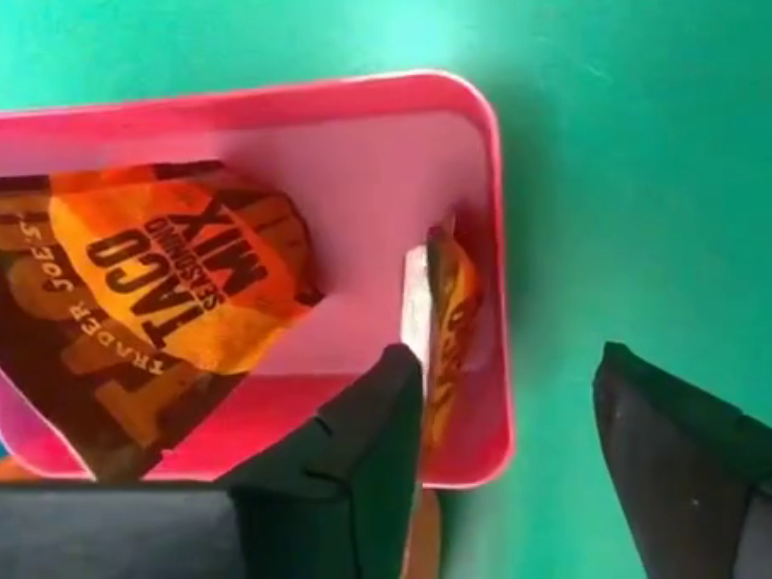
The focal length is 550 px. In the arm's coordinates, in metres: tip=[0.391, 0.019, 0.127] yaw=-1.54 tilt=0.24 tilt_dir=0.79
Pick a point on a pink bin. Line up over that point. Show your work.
Pink bin: at (375, 145)
Spot straight below the gripper: (528, 276)
Error right in the picture ≈ -0.059 m
Error up in the picture ≈ 0.052 m
Picture right, in the arm's axes = (cos(yaw), sin(yaw)) = (cos(-1.54), sin(-1.54)) = (0.031, -1.000)
Picture up, in the arm's axes = (-sin(yaw), cos(yaw)) = (1.000, 0.031)
Move = error right · picture right + error up · picture up = -0.059 · (0.031, -1.000) + 0.052 · (1.000, 0.031) = (0.050, 0.061) m
Target = tip + move = (0.391, 0.019) + (0.050, 0.061) = (0.441, 0.080) m
Distance to move = √(0.050² + 0.061²) = 0.079 m
Already lined up (within 0.02 m)? 0.079 ≥ 0.02, so no
